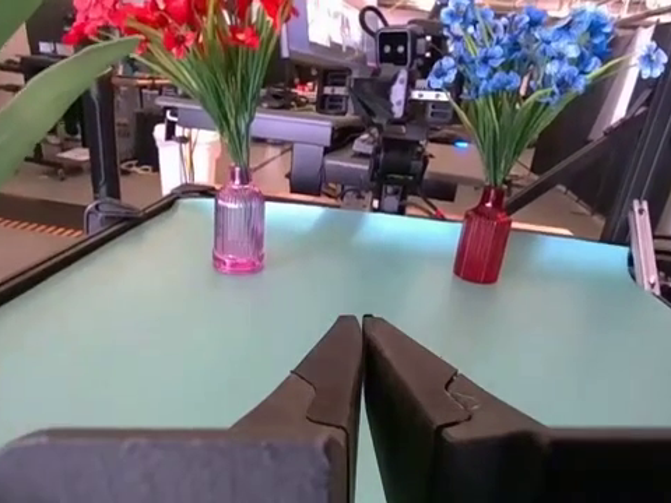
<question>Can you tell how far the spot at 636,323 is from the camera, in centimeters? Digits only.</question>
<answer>53.1</answer>
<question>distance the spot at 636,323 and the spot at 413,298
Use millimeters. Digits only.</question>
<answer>261</answer>
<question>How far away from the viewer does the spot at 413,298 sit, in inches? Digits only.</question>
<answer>20.9</answer>
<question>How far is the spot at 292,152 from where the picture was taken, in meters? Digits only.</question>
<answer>1.058</answer>
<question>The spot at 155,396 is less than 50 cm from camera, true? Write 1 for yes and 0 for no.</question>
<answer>1</answer>
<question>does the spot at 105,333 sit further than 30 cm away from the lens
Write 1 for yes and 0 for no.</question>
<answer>1</answer>
